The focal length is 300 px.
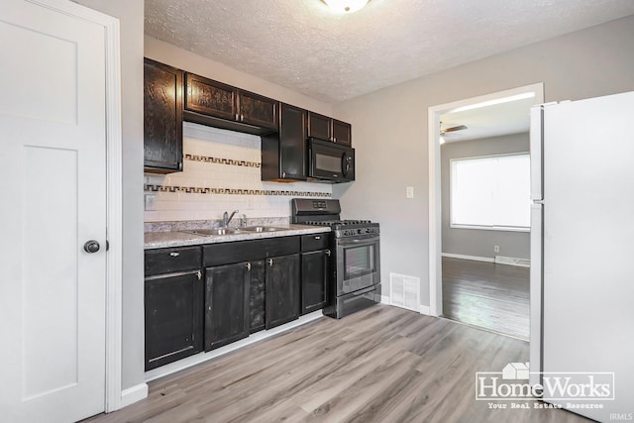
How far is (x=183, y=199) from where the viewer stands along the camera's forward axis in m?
2.70

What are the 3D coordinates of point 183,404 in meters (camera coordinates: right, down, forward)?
(-0.78, 1.14, 1.75)

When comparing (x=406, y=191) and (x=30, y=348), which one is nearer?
(x=30, y=348)

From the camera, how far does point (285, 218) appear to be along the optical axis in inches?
143

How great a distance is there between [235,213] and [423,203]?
6.64 feet

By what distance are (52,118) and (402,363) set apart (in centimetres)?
265

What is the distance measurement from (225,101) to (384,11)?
148 cm

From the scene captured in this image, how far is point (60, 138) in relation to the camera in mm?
1540

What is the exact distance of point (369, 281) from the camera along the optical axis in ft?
11.3

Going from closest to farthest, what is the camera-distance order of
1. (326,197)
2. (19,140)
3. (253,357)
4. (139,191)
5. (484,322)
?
(19,140), (139,191), (253,357), (484,322), (326,197)

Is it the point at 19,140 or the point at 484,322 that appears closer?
the point at 19,140

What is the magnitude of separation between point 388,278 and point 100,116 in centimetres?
312

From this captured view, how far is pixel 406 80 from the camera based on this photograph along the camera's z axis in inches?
134

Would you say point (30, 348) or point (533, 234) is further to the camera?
point (533, 234)

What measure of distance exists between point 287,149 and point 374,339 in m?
2.07

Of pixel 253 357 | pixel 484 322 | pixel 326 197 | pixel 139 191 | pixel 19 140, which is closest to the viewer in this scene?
pixel 19 140

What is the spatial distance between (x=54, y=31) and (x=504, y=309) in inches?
173

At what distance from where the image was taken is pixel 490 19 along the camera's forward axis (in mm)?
2240

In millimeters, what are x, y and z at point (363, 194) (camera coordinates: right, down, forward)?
(604, -221, 3896)

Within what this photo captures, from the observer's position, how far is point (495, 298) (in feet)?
12.2

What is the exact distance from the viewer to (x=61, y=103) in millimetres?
1552

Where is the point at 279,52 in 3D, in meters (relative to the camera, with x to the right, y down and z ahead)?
(-0.34, -1.47, 2.76)

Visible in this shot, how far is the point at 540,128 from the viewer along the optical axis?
71.3 inches
